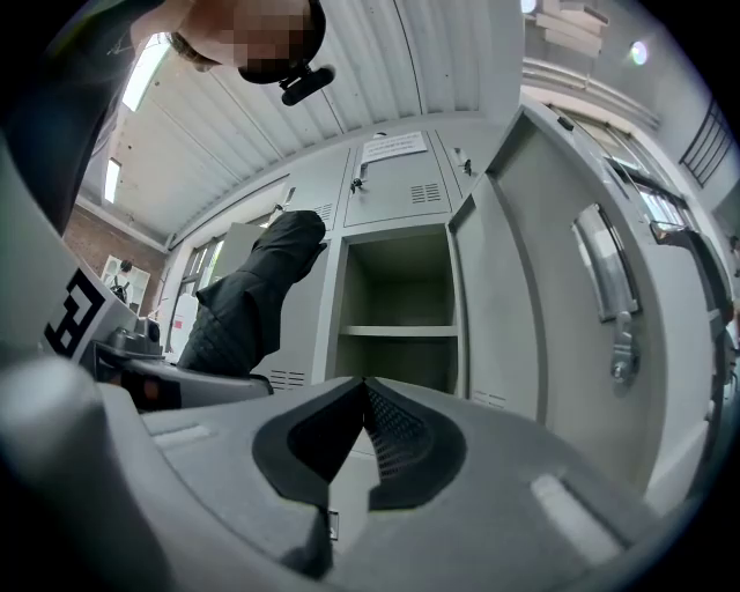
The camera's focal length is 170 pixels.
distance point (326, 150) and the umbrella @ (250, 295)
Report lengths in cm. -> 175.5 cm
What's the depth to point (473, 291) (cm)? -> 26.9 cm
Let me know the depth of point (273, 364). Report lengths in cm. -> 30.9 cm
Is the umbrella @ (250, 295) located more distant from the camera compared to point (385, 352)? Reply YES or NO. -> NO
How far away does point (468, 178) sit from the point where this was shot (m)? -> 0.358 m
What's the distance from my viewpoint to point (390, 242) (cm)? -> 45.2 cm
